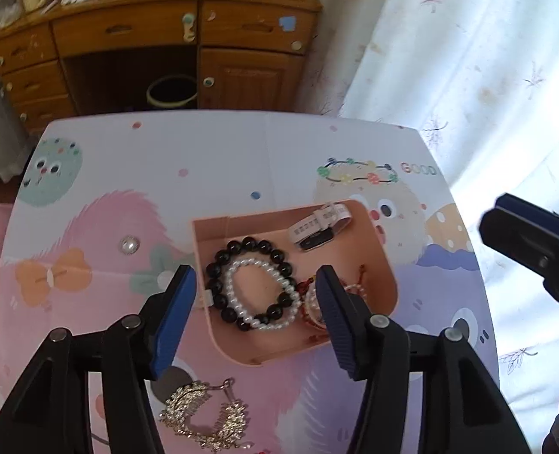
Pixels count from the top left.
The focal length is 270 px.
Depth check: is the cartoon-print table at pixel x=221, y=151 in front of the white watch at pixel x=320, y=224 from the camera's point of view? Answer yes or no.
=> No
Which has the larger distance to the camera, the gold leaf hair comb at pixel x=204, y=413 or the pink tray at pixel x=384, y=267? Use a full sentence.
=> Of the gold leaf hair comb at pixel x=204, y=413 and the pink tray at pixel x=384, y=267, the more remote from the camera is the pink tray.
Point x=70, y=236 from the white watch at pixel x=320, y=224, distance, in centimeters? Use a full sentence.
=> As the crow flies, point x=70, y=236 to the white watch at pixel x=320, y=224 is 26.9 centimeters.
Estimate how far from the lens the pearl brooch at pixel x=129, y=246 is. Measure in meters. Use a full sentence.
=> The pearl brooch at pixel x=129, y=246 lies at roughly 0.242 meters from the camera.
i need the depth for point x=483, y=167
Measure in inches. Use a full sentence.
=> The estimated depth of point x=483, y=167 from the camera is 12.3 inches.
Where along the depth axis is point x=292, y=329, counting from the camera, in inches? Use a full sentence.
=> The camera sees point x=292, y=329 at a depth of 9.5 inches.
